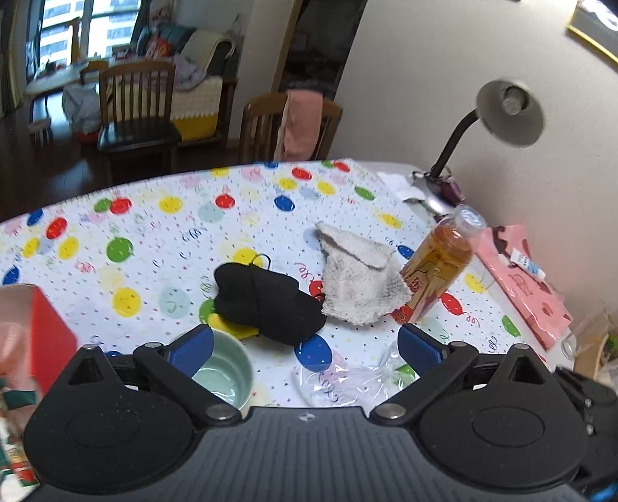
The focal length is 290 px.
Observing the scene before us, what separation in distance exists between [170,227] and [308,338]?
26.6 centimetres

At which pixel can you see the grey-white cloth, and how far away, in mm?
(357, 280), 427 mm

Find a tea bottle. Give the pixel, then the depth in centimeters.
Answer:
(440, 266), 32.2 centimeters

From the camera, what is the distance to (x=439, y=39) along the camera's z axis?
65.2 cm

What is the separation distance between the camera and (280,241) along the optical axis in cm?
45.3

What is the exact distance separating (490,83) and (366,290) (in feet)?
1.43

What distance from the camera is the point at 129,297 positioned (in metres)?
0.32

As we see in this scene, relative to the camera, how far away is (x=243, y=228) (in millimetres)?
452

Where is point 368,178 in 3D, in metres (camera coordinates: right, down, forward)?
(0.151, -0.194, 0.678)

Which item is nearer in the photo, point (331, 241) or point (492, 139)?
point (331, 241)

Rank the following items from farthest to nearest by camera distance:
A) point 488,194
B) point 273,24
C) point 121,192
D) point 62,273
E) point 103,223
point 273,24, point 488,194, point 121,192, point 103,223, point 62,273

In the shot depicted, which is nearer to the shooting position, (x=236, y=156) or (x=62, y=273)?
(x=62, y=273)

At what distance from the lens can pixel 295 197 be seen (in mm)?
544

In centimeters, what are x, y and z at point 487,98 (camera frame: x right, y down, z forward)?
(33.8, -29.7, 40.0)

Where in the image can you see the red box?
(50, 340)

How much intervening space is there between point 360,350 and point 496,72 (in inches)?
32.71

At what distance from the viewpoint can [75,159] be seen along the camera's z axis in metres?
1.58

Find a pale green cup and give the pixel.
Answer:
(225, 372)

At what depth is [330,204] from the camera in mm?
557

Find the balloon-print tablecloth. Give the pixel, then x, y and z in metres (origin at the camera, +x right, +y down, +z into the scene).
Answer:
(162, 248), at (-0.208, -0.014, 0.383)

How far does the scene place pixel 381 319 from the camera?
0.40 metres

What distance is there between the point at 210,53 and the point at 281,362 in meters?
1.92

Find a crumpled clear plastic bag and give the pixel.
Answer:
[340, 380]
